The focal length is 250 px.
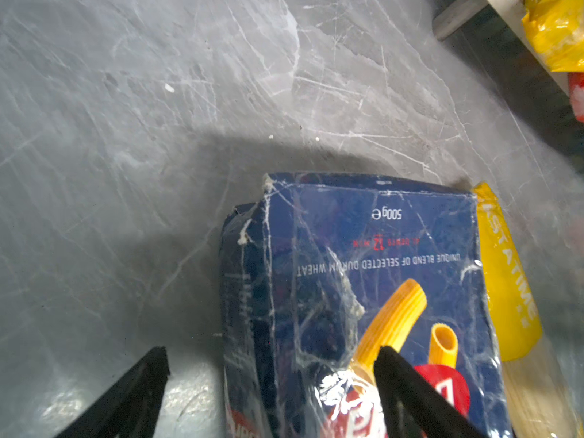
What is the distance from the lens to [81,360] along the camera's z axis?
11.2 centimetres

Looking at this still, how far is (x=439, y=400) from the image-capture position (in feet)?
0.23

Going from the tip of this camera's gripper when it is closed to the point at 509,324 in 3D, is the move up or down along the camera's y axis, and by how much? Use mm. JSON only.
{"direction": "down", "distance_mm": 36}

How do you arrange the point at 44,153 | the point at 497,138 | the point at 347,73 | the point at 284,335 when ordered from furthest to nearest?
the point at 497,138, the point at 347,73, the point at 44,153, the point at 284,335

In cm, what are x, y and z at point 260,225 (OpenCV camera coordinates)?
(-1.3, 0.2, 9.4)

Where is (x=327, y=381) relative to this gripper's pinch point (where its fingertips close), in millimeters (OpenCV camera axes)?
(20, 11, 5)

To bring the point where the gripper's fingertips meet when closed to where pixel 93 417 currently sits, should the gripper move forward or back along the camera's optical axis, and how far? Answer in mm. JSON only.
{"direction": "back", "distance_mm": 38}

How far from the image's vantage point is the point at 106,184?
0.13m

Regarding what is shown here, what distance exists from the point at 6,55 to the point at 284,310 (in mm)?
179

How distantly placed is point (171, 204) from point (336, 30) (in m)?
0.20

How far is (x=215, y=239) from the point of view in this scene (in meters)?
0.15

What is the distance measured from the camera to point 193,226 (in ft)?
0.47

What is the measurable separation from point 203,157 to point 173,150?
1.7 centimetres

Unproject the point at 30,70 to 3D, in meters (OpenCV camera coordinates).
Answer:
(-0.134, -0.071, 0.117)

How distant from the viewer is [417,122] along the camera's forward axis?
0.26 m

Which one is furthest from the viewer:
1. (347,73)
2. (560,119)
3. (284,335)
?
(560,119)

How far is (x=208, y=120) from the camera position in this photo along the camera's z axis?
0.16 m

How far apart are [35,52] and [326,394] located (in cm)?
20.9

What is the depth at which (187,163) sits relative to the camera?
0.482 feet

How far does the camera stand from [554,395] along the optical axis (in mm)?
305

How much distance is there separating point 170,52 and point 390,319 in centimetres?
19.2

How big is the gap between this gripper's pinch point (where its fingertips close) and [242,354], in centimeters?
1.9

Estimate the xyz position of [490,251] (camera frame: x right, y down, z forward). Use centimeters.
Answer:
(17.4, 2.7, 22.7)

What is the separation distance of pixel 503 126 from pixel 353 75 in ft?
0.81

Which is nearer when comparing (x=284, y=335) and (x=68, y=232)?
(x=284, y=335)

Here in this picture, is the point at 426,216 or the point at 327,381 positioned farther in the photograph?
the point at 426,216

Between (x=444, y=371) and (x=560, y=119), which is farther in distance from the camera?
(x=560, y=119)
